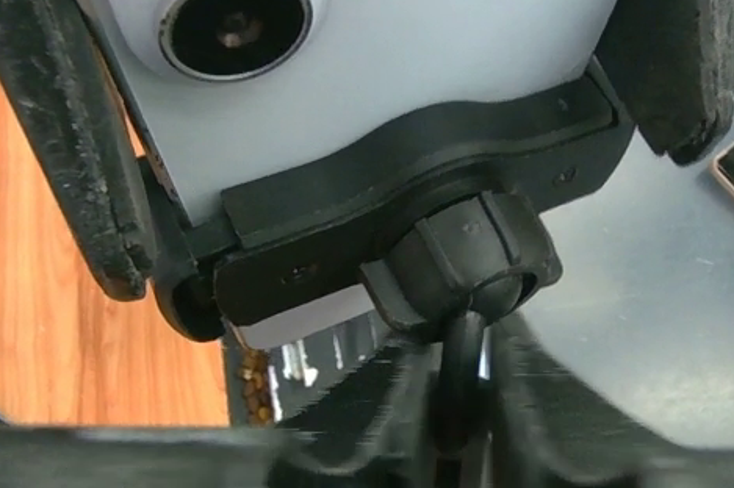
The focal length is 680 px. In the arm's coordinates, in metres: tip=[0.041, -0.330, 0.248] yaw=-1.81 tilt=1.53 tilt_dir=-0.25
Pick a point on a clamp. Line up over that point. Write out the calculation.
Clamp: at (418, 188)
Spot straight below the gripper: (461, 302)
Gap right in the picture ≈ -0.021 m
Gap up in the picture ≈ -0.013 m (as if seen from straight overhead; perspective puts the point's pixel above the landing spot)
Picture right, in the arm's axes = (cos(yaw), sin(yaw)) = (cos(-1.81), sin(-1.81)) = (-0.237, -0.972)
Picture up, in the arm's axes = (-sin(yaw), cos(yaw)) = (0.972, -0.237)
Move = gap right × picture right + gap up × picture up = -0.021 × (-0.237, -0.972) + (-0.013) × (0.972, -0.237) = (-0.008, 0.023) m
Target = tip + move = (0.041, -0.330) + (-0.008, 0.023) = (0.033, -0.307) m
Length of the move = √((-0.008)² + 0.023²) = 0.024 m
Lined up to begin with (within 0.02 m)? 0.024 ≥ 0.02, so no
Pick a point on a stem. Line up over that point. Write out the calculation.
Stem: at (462, 366)
Spot straight below the gripper: (461, 302)
Gap right in the picture ≈ -0.010 m
Gap up in the picture ≈ -0.032 m
Picture right, in the arm's axes = (cos(yaw), sin(yaw)) = (cos(-1.81), sin(-1.81)) = (-0.237, -0.972)
Picture up, in the arm's axes = (-sin(yaw), cos(yaw)) = (0.972, -0.237)
Move = gap right × picture right + gap up × picture up = -0.010 × (-0.237, -0.972) + (-0.032) × (0.972, -0.237) = (-0.029, 0.017) m
Target = tip + move = (0.041, -0.330) + (-0.029, 0.017) = (0.012, -0.313) m
Length of the move = √((-0.029)² + 0.017²) = 0.034 m
Lined up to begin with (within 0.02 m)? 0.034 ≥ 0.02, so no
